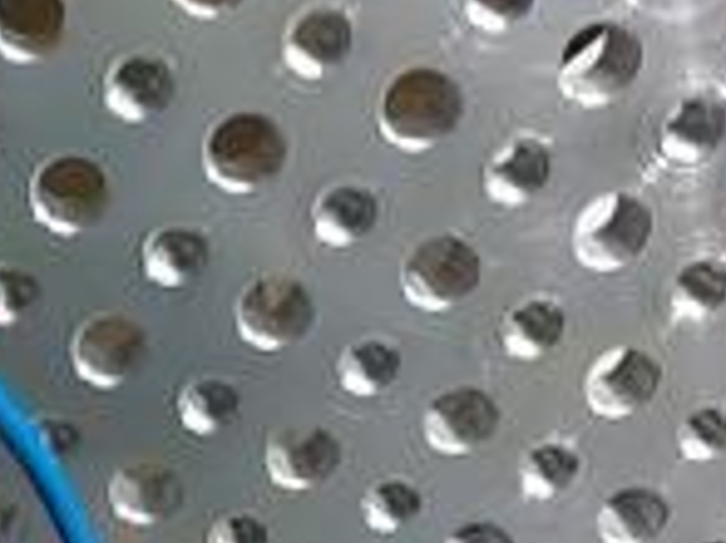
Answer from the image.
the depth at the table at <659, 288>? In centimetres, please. 18.8 cm.
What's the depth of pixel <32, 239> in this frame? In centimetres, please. 16.8 cm.
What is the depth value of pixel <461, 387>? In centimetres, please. 19.0 cm.
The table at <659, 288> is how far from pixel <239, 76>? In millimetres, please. 58 mm.
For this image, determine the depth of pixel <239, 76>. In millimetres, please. 167 mm.
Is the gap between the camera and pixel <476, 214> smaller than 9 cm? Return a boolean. False
